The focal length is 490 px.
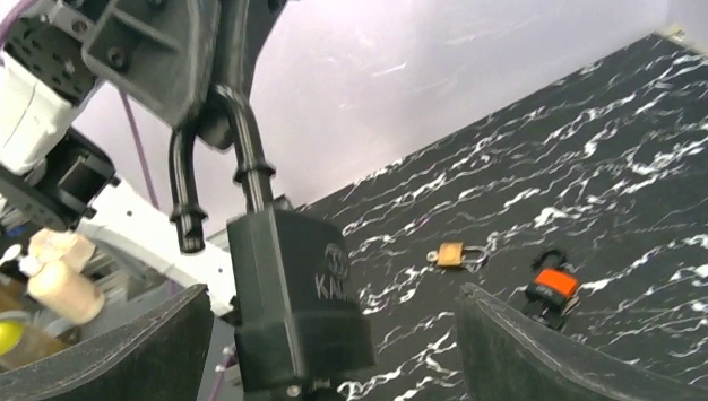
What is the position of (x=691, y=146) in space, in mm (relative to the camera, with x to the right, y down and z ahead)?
(448, -71, 666)

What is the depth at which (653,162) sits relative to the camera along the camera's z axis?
672 millimetres

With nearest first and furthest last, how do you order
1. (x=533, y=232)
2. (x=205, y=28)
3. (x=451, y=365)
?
(x=205, y=28)
(x=451, y=365)
(x=533, y=232)

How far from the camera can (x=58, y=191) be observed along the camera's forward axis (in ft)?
1.595

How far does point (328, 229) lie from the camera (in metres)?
0.145

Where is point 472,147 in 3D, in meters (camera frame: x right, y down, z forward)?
(0.195, -0.087, 0.828)

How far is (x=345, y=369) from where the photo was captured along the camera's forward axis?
0.127m

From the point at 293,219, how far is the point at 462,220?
0.619m

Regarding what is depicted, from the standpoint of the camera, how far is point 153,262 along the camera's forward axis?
0.537 metres

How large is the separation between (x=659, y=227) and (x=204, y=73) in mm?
614

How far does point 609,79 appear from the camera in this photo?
2.682 feet

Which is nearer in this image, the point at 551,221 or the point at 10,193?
the point at 10,193

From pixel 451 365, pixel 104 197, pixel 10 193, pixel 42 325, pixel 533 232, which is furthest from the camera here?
pixel 42 325

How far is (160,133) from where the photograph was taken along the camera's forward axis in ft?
2.577

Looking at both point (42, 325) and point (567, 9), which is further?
point (42, 325)

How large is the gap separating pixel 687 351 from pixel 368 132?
56.7 centimetres

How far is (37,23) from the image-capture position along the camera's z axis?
0.299 meters

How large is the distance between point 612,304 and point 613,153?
0.250m

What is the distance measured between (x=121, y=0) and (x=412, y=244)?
1.918 feet

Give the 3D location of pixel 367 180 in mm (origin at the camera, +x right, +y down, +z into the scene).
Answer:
(22, -35, 873)

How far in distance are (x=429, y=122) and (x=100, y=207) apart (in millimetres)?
568

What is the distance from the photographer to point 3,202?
126.1 centimetres

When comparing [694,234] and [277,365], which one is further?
[694,234]
